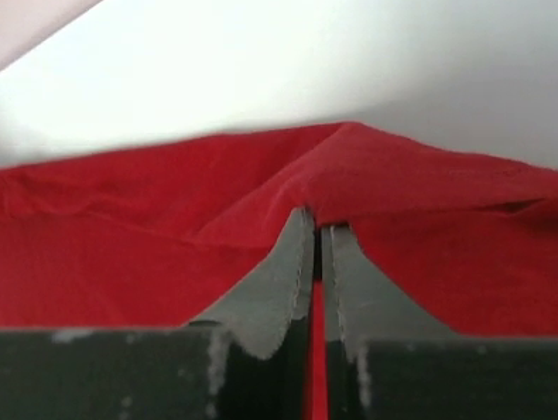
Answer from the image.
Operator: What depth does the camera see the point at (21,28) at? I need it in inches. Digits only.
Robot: 12.7
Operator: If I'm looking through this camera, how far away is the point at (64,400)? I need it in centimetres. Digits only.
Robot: 3.6
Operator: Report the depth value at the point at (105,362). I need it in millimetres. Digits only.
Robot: 38
